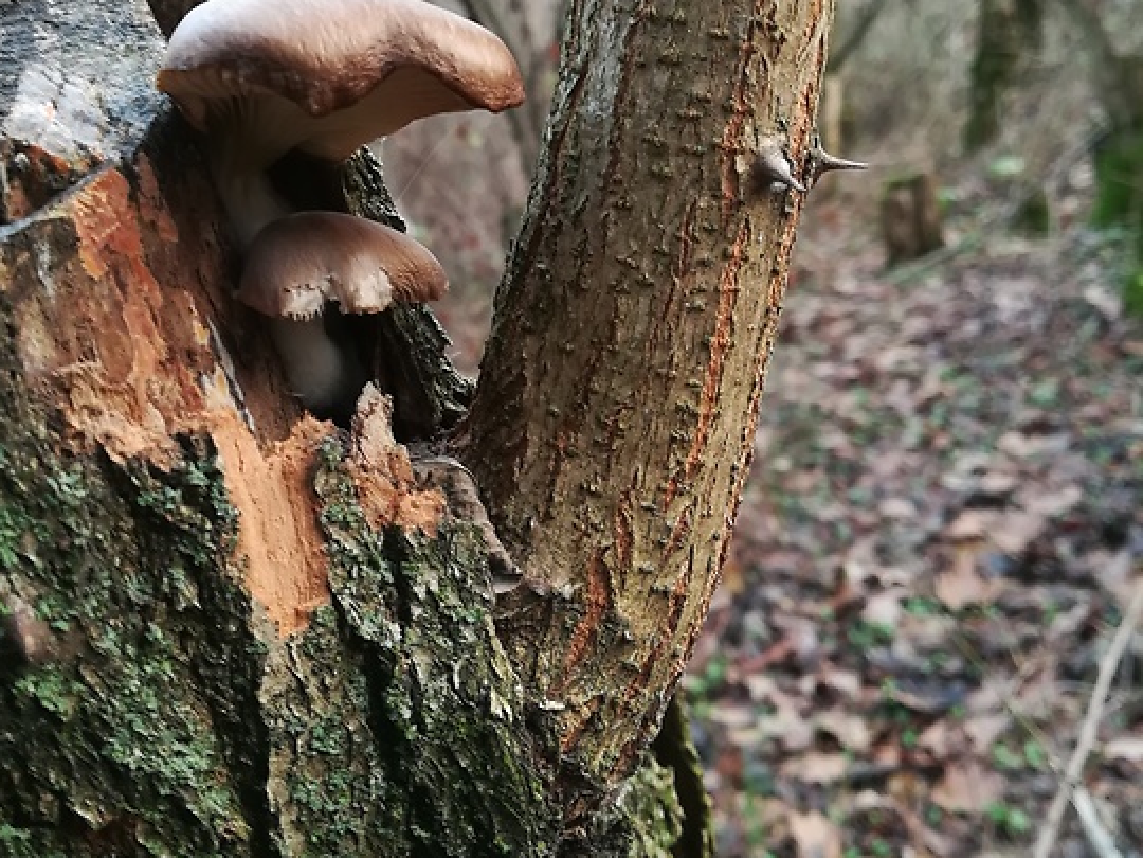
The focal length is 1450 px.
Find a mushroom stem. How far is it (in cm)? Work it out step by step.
Location: (244, 187)
Edges: (223, 130), (259, 234)
Size in pixels = sqrt((259 - 223)^2 + (234 - 130)^2) = 110 px
Physical size: about 2.7 cm
Distance from the camera = focal length * physical size / size in pixels = 1450 * 2.7 / 110 = 35.6 cm
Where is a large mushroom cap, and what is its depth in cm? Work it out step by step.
Location: (331, 66)
Edges: (166, 62), (517, 70)
Size in pixels = sqrt((517 - 166)^2 + (70 - 62)^2) = 351 px
Physical size: about 7.5 cm
Distance from the camera = focal length * physical size / size in pixels = 1450 * 7.5 / 351 = 31.0 cm
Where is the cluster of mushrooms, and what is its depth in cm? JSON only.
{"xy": [322, 115], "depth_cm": 30.6}
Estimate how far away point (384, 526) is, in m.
0.331
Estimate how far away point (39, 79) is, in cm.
32.7
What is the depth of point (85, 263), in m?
0.298
